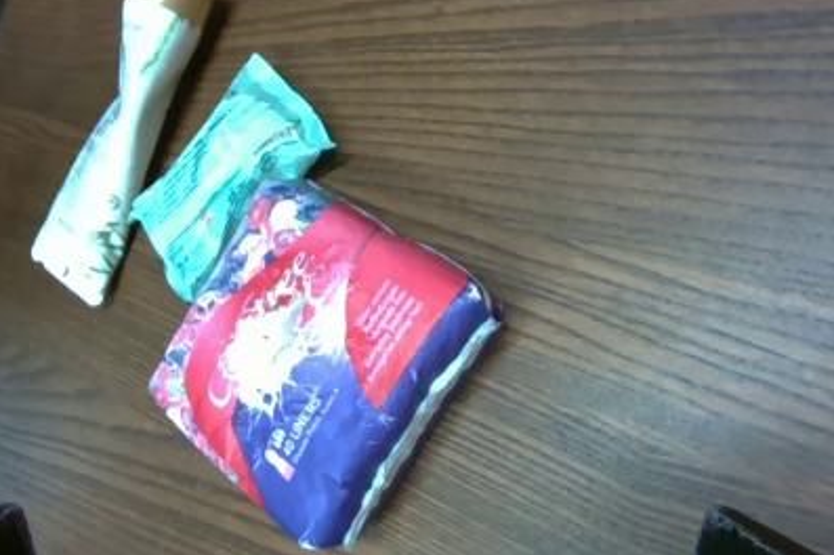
If the tube at (167, 5) were shoved sideways into the purple package at (339, 326), which side of the tube at (167, 5) would take the hit, left or right, as the camera sees it?
[a] left
[b] right
b
If a box is put right beside the tube at (167, 5) on its left-hand side in the picture, is it horizontally closer to the purple package at (339, 326) than the tube at (167, 5) is?
[a] no
[b] yes
a
If a horizontal line sweeps up the photo from its bottom edge, which would it touch first, the tube at (167, 5) or the purple package at (339, 326)?
[a] the purple package
[b] the tube
a
Sideways bump of the green packet at (261, 139) with the gripper: leading edge is right or left, camera view?
[a] left
[b] right
a
